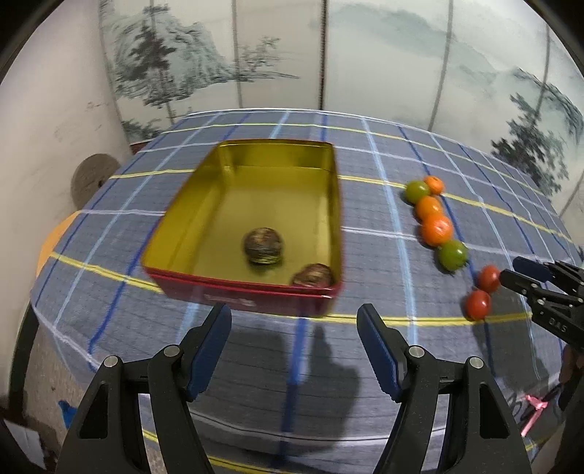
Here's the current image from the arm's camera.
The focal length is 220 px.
The dark round fruit located at <262, 244> is at a depth of 209 mm.
In reality, the dark round fruit located at <262, 244> is 37 mm wide.
